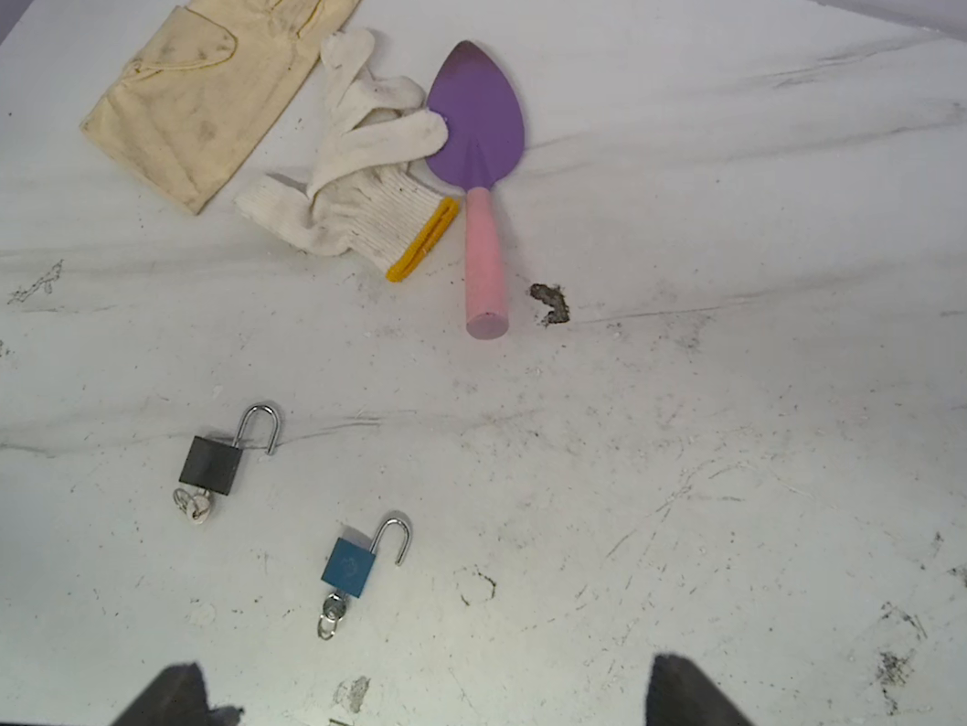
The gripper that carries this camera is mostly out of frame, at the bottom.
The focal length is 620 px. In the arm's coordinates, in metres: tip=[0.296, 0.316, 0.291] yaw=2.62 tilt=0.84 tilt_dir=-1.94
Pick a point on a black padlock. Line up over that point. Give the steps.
Black padlock: at (207, 475)
Where the gripper would land: (492, 618)
Error right in the picture ~ -0.172 m
Error up in the picture ~ 0.078 m
Picture right, in the arm's axes = (cos(yaw), sin(yaw)) = (cos(2.62), sin(2.62)) = (-0.867, 0.498)
Picture up, in the arm's axes = (-sin(yaw), cos(yaw)) = (-0.498, -0.867)
Move = error right * picture right + error up * picture up = -0.172 * (-0.867, 0.498) + 0.078 * (-0.498, -0.867) = (0.110, -0.153) m
Goal = tip + move = (0.296, 0.316) + (0.110, -0.153) = (0.406, 0.163) m
Distance to move = sqrt(0.110**2 + (-0.153)**2) = 0.188 m
Lined up before the move (within 0.02 m)? 0.188 >= 0.02, so no
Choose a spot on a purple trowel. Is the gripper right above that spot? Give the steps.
Purple trowel: at (475, 104)
Where the gripper would land: (492, 618)
Error right in the picture ~ 0.005 m, after correcting for the viewing angle (in raw pixels, the point is left of the landing spot)
Error up in the picture ~ 0.315 m
Picture right, in the arm's axes = (cos(yaw), sin(yaw)) = (cos(2.62), sin(2.62)) = (-0.867, 0.498)
Picture up, in the arm's axes = (-sin(yaw), cos(yaw)) = (-0.498, -0.867)
Move = error right * picture right + error up * picture up = 0.005 * (-0.867, 0.498) + 0.315 * (-0.498, -0.867) = (-0.161, -0.271) m
Goal = tip + move = (0.296, 0.316) + (-0.161, -0.271) = (0.135, 0.045) m
Distance to move = sqrt((-0.161)**2 + (-0.271)**2) = 0.315 m
Lined up (within 0.02 m)? 0.315 >= 0.02, so no
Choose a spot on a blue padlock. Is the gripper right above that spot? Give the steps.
Blue padlock: at (348, 566)
Where the gripper would land: (492, 618)
Error right in the picture ~ -0.080 m
Error up in the picture ~ 0.027 m
Picture right, in the arm's axes = (cos(yaw), sin(yaw)) = (cos(2.62), sin(2.62)) = (-0.867, 0.498)
Picture up, in the arm's axes = (-sin(yaw), cos(yaw)) = (-0.498, -0.867)
Move = error right * picture right + error up * picture up = -0.080 * (-0.867, 0.498) + 0.027 * (-0.498, -0.867) = (0.056, -0.063) m
Goal = tip + move = (0.296, 0.316) + (0.056, -0.063) = (0.352, 0.253) m
Distance to move = sqrt(0.056**2 + (-0.063)**2) = 0.084 m
Lined up (within 0.02 m)? 0.084 >= 0.02, so no
